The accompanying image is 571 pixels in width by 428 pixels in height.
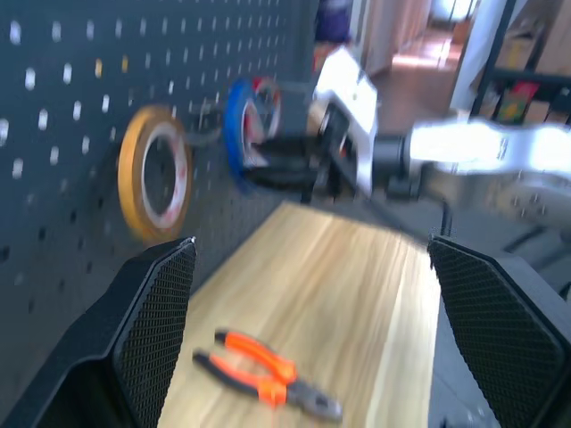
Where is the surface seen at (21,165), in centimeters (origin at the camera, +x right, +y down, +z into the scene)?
(-13.8, -2.6, 18.3)

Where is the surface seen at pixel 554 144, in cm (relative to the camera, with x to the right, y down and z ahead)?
(19.8, -5.3, 25.6)

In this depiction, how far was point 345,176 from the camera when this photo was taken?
29.5 centimetres

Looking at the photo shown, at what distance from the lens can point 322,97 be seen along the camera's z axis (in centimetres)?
27.6

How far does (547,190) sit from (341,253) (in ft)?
0.934

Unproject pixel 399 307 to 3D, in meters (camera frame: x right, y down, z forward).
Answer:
(0.139, 0.112, 0.429)

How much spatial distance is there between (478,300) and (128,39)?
24.4 centimetres

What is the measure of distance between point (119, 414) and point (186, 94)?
27.1 cm

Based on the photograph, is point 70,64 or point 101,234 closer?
point 70,64

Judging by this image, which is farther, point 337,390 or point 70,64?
point 337,390

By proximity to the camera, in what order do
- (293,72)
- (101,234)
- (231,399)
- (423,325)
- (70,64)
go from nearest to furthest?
1. (70,64)
2. (101,234)
3. (231,399)
4. (423,325)
5. (293,72)

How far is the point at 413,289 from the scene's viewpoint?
460 mm

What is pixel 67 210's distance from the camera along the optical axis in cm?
21.2

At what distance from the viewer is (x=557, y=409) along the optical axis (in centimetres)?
6.1

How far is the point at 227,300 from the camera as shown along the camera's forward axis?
0.408m

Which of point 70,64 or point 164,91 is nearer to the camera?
point 70,64

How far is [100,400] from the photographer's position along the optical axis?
59mm

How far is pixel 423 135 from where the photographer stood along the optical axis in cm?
29.4

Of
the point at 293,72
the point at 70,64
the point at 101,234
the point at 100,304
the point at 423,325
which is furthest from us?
the point at 293,72

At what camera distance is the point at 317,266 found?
479 millimetres

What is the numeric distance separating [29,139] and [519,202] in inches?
12.88

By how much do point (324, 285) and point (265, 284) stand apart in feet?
0.246

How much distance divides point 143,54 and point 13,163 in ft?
0.362
